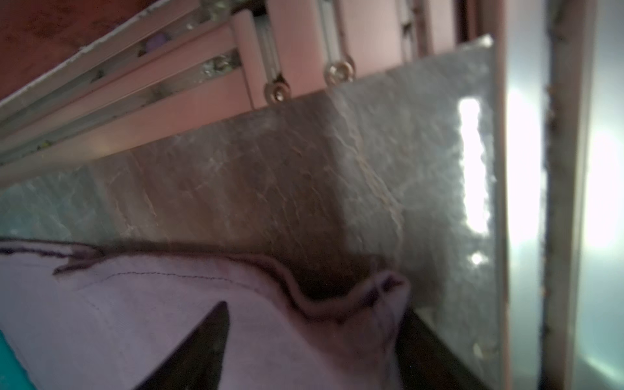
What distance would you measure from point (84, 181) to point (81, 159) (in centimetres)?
1.2

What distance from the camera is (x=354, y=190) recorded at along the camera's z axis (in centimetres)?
8.1

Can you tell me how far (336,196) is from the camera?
85 millimetres

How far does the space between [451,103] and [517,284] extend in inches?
2.39

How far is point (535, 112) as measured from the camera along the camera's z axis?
6.0 centimetres

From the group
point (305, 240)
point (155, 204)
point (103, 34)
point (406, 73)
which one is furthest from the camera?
point (103, 34)

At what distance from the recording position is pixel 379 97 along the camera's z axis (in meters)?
0.071

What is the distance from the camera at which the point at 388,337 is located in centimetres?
7.5

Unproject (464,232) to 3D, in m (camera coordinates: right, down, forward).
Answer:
(0.052, 0.014, 0.074)

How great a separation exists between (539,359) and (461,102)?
0.090m

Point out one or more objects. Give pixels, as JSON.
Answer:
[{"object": "rumpled hem", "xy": [337, 304]}]

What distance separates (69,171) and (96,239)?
43 millimetres

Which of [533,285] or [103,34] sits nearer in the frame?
[533,285]

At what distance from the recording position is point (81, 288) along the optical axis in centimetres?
14.7

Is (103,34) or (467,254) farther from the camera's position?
(103,34)

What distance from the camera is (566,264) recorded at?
6.8 centimetres

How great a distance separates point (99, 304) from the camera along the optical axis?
0.494 ft

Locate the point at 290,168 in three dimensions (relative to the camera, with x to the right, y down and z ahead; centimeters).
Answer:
(-0.7, -0.8, 8.7)
